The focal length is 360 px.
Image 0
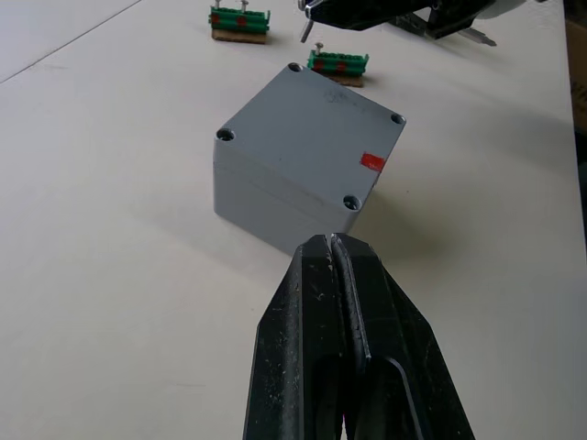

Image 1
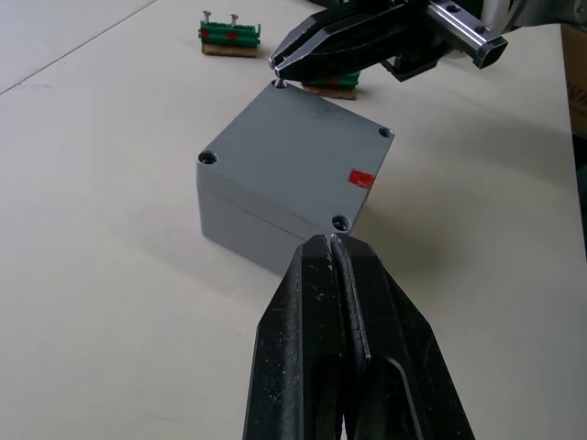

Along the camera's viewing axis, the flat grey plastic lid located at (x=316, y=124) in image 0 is 6.9 inches out.
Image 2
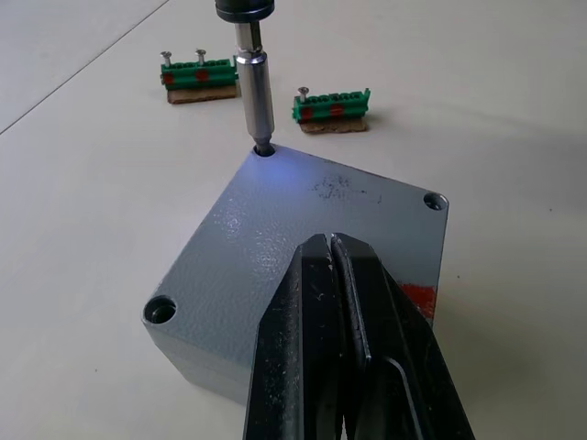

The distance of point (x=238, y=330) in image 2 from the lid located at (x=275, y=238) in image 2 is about 1.2 inches.
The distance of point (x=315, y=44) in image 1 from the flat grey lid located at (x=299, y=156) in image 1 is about 2.2 inches.
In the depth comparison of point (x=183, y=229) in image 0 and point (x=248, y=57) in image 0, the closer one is point (x=183, y=229) in image 0.
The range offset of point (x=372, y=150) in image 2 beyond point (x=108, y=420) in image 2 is 3.5 inches.
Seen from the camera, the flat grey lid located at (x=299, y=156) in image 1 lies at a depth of 6.5 inches.
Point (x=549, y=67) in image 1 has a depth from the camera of 15.3 inches.
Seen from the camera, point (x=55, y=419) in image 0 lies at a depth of 5.4 inches.
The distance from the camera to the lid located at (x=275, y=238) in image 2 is 4.4 inches.
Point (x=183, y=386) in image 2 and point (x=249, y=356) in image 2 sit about 2.5 inches from each other.
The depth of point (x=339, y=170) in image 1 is 6.4 inches.
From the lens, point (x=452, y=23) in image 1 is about 6.3 inches away.
